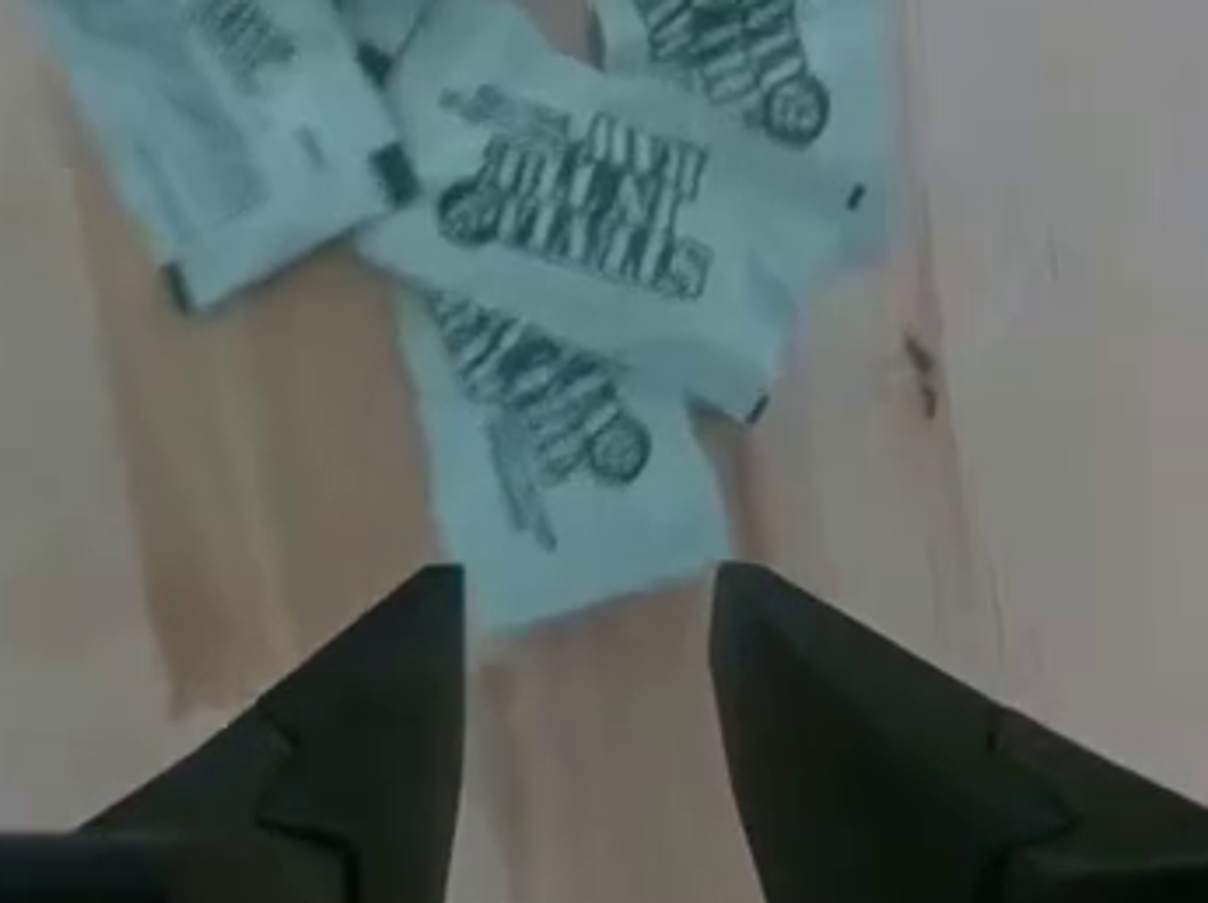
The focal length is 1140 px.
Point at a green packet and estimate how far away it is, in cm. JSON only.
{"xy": [614, 218], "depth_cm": 14.2}
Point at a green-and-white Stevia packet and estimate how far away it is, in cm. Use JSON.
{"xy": [575, 491], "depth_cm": 14.5}
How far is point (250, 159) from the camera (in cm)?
14.0
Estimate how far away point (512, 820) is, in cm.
14.8
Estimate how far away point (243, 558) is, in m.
0.145
